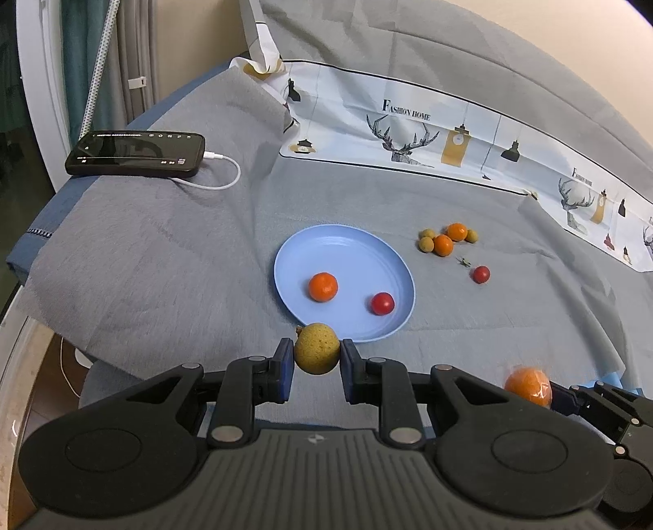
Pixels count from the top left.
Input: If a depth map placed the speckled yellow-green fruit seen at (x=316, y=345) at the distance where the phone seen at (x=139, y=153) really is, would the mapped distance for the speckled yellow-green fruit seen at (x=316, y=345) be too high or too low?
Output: too high
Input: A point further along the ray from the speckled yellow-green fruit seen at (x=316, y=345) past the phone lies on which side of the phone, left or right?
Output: left
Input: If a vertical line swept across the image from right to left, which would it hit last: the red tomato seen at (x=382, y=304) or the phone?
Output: the phone
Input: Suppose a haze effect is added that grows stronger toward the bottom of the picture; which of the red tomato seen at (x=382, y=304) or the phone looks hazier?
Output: the red tomato
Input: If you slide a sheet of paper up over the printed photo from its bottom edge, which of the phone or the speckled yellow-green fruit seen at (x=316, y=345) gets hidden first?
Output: the speckled yellow-green fruit
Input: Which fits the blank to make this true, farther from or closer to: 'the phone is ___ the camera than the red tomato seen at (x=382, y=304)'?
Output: closer to
